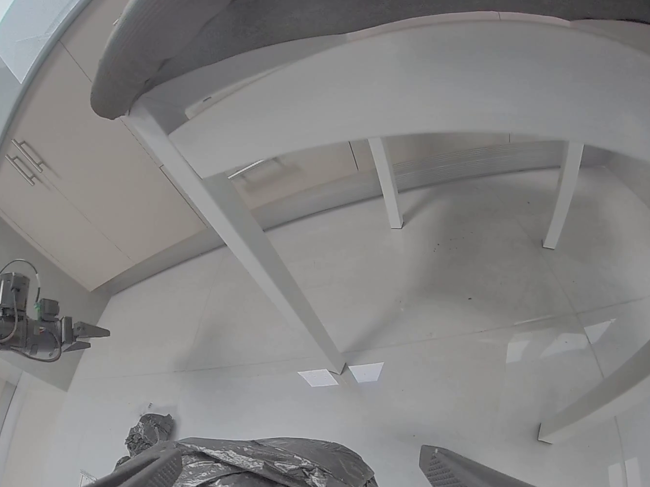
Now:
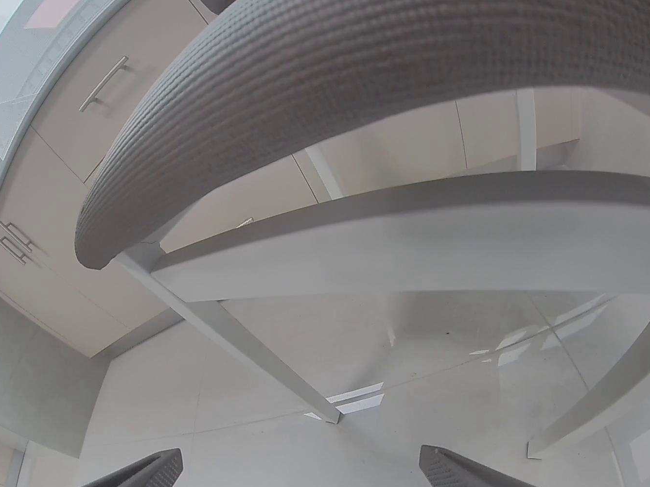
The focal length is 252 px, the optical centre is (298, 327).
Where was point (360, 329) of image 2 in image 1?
[377, 282]
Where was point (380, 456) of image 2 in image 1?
[383, 415]
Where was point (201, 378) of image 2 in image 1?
[201, 317]
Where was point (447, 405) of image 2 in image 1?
[462, 371]
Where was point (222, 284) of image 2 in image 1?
[255, 128]
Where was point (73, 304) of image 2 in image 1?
[79, 232]
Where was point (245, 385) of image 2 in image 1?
[247, 327]
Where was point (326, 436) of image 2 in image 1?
[327, 387]
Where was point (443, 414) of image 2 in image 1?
[456, 380]
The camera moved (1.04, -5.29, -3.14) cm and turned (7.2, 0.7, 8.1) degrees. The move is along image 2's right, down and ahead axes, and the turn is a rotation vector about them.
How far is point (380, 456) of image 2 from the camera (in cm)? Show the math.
Match in image 1: (383, 415)
Lens distortion: too large to triangulate
Estimated depth ≈ 36.6 cm
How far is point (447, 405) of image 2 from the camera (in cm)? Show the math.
Match in image 1: (462, 371)
Lens distortion: too large to triangulate
Estimated depth ≈ 35.9 cm
